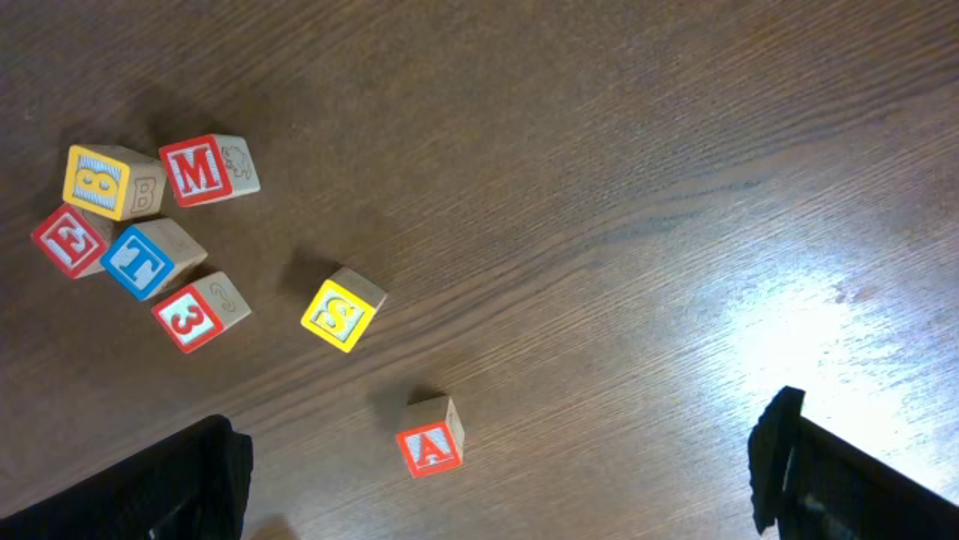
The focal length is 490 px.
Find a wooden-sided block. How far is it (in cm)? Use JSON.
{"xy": [207, 162], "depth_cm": 24.0}
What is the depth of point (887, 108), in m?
0.254
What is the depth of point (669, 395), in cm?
29.5
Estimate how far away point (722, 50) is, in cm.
25.0
